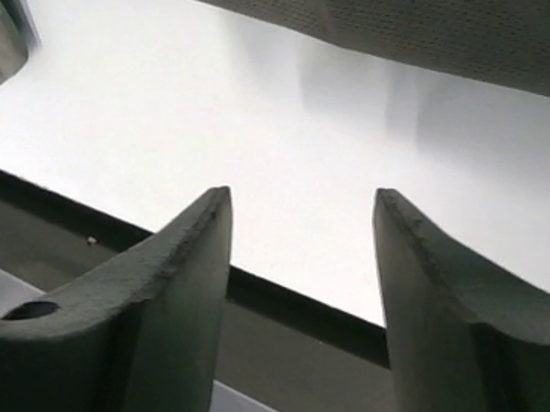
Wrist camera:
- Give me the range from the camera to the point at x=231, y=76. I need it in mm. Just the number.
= 185
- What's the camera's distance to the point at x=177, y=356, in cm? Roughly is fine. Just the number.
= 9
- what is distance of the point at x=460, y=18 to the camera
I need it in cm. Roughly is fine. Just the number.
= 13
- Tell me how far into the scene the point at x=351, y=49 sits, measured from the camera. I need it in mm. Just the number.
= 147
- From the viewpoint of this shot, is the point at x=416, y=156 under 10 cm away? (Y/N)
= N.
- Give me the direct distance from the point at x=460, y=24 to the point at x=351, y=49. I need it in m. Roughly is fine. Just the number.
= 0.03
